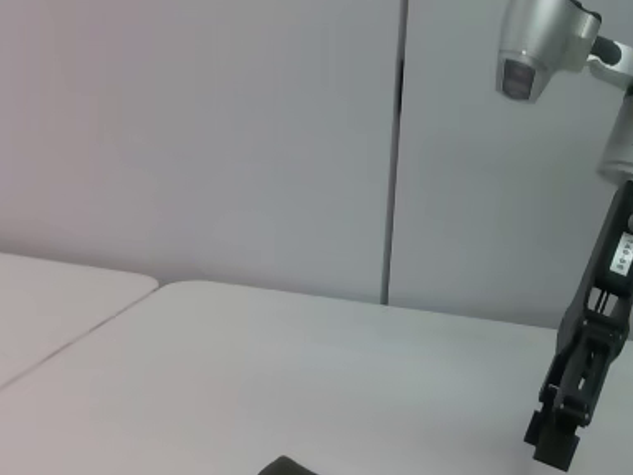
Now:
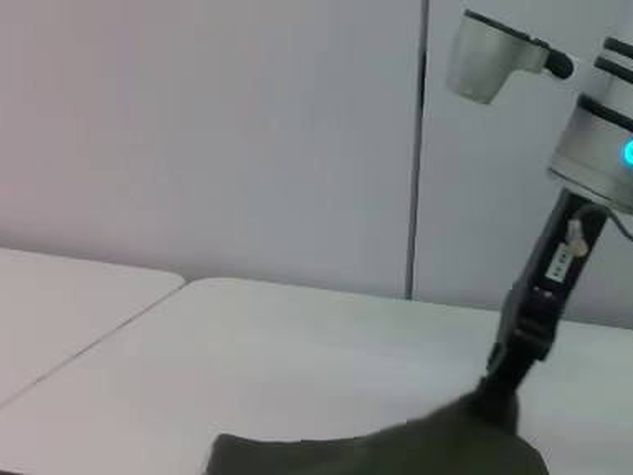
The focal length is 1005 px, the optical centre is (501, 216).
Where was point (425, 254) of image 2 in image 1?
[402, 258]
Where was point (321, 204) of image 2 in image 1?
[297, 207]
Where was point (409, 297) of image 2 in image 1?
[385, 302]
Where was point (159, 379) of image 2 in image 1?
[132, 382]
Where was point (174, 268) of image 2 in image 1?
[148, 271]
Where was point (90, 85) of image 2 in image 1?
[64, 85]
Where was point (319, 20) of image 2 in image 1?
[297, 23]
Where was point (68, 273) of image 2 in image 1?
[40, 275]
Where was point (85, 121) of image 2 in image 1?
[59, 122]
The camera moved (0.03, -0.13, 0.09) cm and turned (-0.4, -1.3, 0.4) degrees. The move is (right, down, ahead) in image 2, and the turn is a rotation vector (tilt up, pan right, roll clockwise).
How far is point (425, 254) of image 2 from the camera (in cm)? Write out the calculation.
Same point in image 1: (402, 258)
Lens distortion: small
Without the rotation = (402, 258) rotated by (0.4, 1.3, -0.4) degrees = (425, 252)
Disparity in y = 252 - 254 = -2 px, too small to triangulate
Depth ≈ 82.5 cm
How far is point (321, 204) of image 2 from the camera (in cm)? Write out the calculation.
Same point in image 1: (297, 207)
Lens distortion: small
Without the rotation = (297, 207) rotated by (0.4, 1.3, -0.4) degrees = (321, 201)
Disparity in y = 201 - 204 = -3 px, too small to triangulate
Depth ≈ 82.6 cm
